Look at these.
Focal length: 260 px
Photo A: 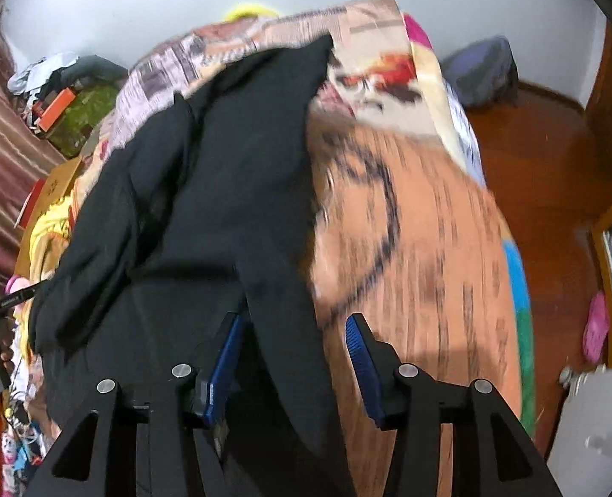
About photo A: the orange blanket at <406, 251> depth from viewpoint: 7 in
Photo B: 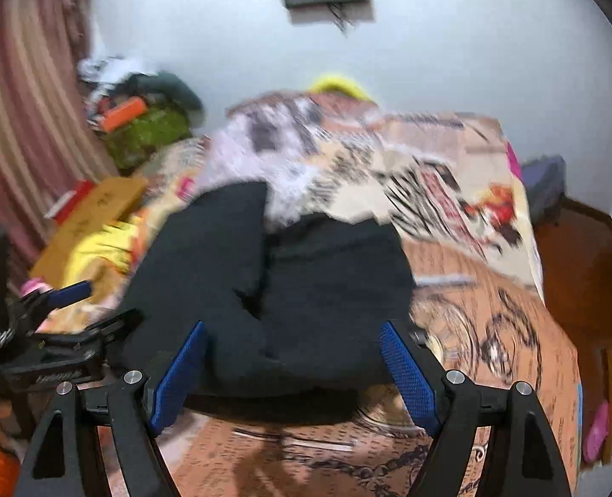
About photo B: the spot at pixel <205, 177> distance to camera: 21 in
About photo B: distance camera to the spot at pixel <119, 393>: 2 in
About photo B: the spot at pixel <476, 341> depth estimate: 7 in
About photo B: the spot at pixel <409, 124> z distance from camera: 21 in
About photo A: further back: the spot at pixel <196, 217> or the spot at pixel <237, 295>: the spot at pixel <196, 217>
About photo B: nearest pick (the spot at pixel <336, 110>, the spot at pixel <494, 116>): the spot at pixel <336, 110>
